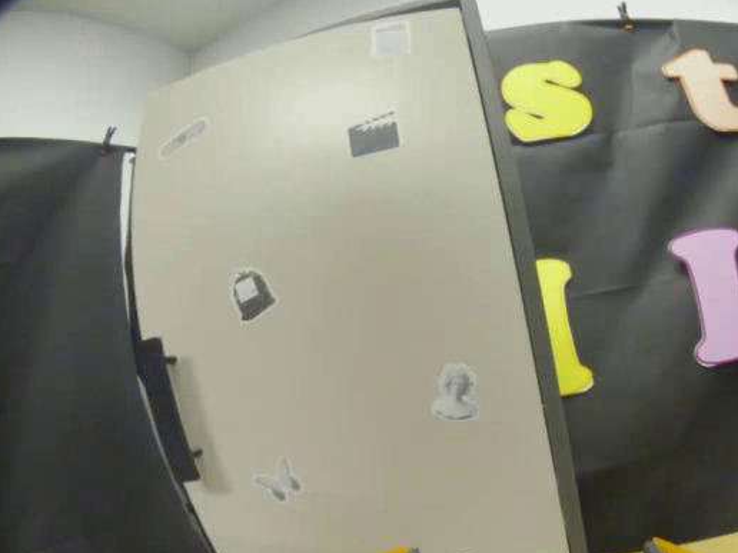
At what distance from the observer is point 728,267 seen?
0.761 meters

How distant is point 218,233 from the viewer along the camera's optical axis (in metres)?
0.467

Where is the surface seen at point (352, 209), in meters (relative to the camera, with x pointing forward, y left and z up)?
(0.428, 0.018, 0.071)

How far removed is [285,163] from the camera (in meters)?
0.458

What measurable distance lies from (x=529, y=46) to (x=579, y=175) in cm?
50.3

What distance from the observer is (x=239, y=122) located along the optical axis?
0.487 meters

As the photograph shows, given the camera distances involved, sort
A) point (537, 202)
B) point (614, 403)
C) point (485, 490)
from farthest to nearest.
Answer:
1. point (537, 202)
2. point (614, 403)
3. point (485, 490)

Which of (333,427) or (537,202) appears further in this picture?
(537,202)

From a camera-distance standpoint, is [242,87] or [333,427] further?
[242,87]

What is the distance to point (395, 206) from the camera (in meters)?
0.417

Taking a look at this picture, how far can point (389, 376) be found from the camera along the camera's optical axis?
1.292 feet

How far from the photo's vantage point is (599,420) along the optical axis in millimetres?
793

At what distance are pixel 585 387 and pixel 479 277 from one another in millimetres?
612

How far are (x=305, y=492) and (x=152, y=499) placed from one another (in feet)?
2.966

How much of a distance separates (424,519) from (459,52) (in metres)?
0.531

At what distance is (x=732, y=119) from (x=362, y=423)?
1.164m

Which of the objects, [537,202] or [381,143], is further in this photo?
[537,202]

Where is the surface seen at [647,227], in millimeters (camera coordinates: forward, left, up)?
(877, -590, 149)

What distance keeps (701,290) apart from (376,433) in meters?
0.792

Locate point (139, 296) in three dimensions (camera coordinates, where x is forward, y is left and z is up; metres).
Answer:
(0.492, 0.272, -0.009)

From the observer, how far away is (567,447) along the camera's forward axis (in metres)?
0.344

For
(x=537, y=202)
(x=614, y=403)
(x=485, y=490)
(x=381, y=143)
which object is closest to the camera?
(x=485, y=490)

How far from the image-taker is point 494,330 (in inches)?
14.67
